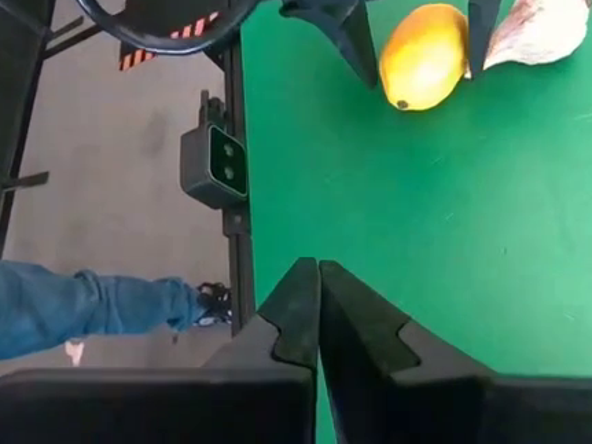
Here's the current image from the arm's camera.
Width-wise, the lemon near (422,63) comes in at 4.7cm.
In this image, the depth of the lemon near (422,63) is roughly 24.7cm.
